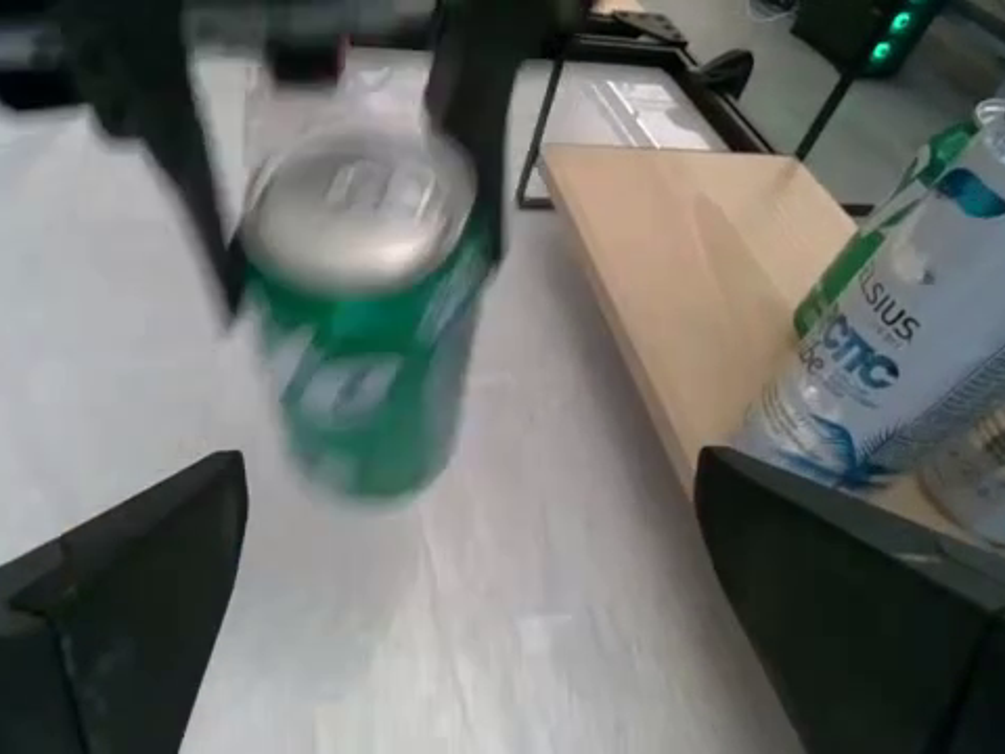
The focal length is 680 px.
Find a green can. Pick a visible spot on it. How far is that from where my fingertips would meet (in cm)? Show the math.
Where the fingertips would meet: pixel (474, 487), depth ~ 10.9 cm
Green can: pixel (367, 262), depth ~ 15.2 cm
Forward = object depth - fingertip depth = 15.2 - 10.9 = 4.3 cm
Right of the fingertips ~ -2.0 cm
Down from the fingertips ~ -4.3 cm
Straight-line distance = sqrt(forward**2 + right**2 + down**2) = sqrt(4.3**2 + (-2.0)**2 + (-4.3)**2) = 6.4 cm
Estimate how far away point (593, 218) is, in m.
0.40
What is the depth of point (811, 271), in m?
0.39
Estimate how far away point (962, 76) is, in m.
2.85
